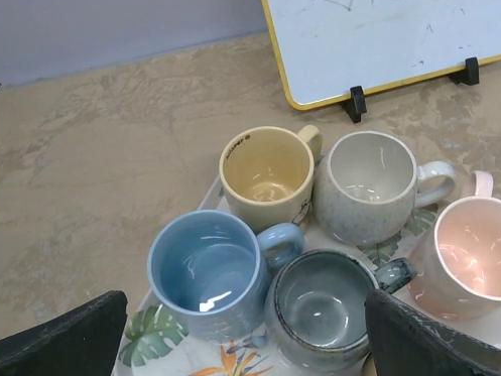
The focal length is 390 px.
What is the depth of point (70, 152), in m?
0.469
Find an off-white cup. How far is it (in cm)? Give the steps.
Pixel: (266, 165)
Endpoints: (269, 127), (271, 225)
Size in pixels = √((271 - 269)² + (225 - 127)²) = 98 px
Physical size ≈ 8.8 cm
Distance from the camera = focal length · physical size / size in pixels = 390 · 8.8 / 98 = 35.0 cm
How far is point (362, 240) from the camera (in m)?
0.366
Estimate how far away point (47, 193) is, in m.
0.448
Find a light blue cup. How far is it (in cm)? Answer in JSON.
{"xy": [208, 265], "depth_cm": 37.9}
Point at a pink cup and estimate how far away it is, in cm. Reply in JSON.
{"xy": [481, 258], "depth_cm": 35.6}
